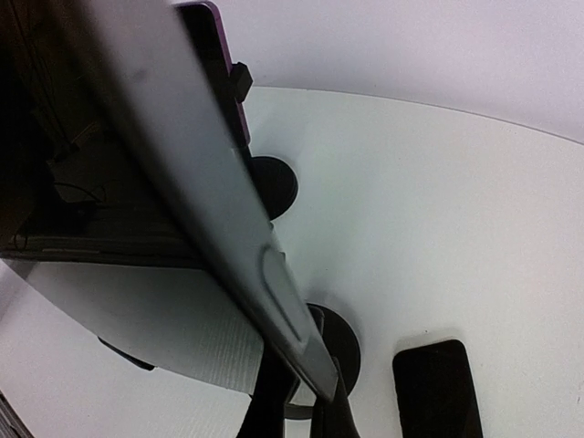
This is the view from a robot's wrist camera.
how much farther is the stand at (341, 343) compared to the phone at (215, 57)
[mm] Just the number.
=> 56
